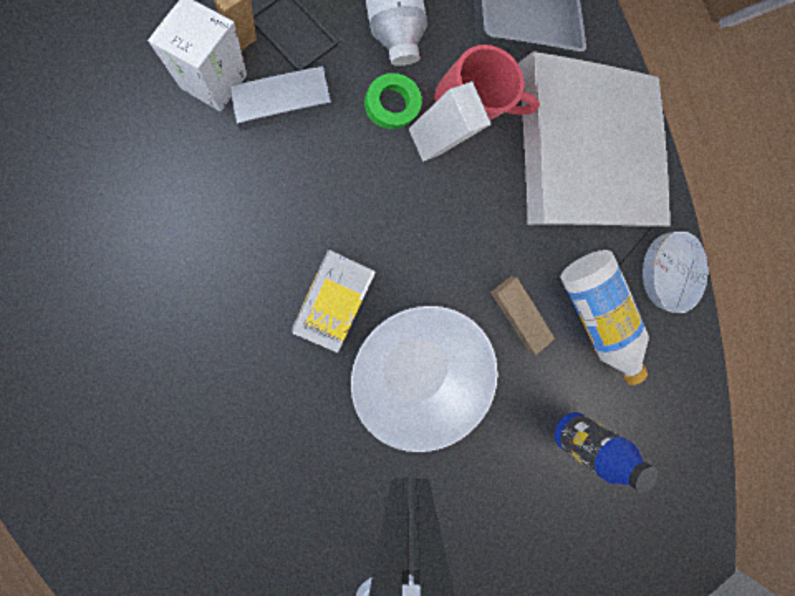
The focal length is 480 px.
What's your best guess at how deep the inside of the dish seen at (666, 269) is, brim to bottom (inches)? 0.9
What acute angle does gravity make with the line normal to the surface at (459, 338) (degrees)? 47
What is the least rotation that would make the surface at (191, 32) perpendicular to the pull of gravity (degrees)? 0
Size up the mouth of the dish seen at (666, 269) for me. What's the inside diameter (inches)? 4.2
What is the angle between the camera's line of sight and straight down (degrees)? 14
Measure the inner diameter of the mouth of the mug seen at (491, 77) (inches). 2.5
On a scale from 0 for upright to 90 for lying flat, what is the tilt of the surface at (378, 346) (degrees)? 42
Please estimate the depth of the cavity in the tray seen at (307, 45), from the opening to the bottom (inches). 0.3
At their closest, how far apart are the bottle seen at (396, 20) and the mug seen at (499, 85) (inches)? 1.2
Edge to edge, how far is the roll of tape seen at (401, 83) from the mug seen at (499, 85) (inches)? 0.8
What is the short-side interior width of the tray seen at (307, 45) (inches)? 1.9
